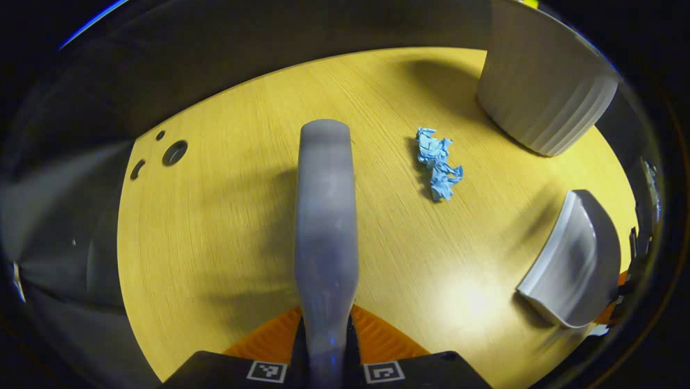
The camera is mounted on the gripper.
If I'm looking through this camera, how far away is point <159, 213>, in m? Somewhere near 0.226 m.
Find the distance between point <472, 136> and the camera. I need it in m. The camera is 0.256 m from point <472, 136>.
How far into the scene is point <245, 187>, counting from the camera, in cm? I'd estimate 23.5 cm.
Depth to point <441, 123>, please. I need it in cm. 26.7 cm from the camera.
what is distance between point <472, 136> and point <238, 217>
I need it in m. About 0.313 m, straight-line.
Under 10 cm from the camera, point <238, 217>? no
